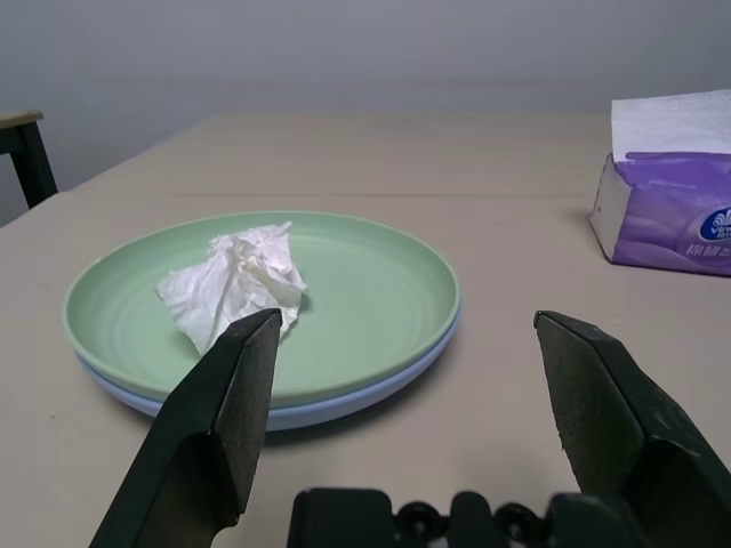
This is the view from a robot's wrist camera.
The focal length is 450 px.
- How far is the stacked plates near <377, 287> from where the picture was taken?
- From where the picture was taken, the stacked plates near <377, 287> is about 0.255 m away.
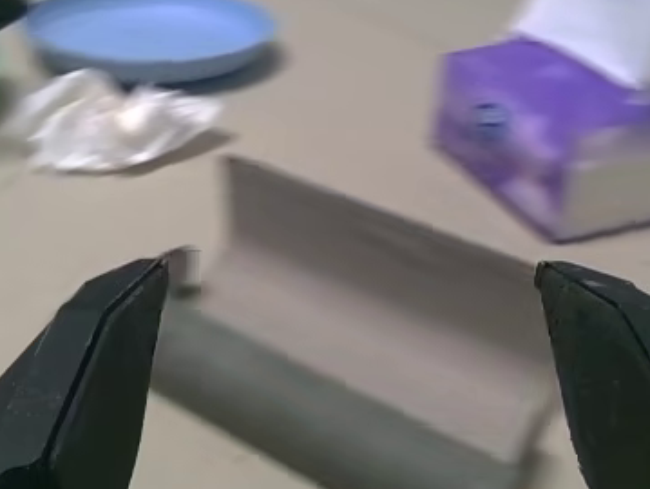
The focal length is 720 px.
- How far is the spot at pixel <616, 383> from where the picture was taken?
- From where the picture was taken, the spot at pixel <616, 383> is about 0.099 m away.
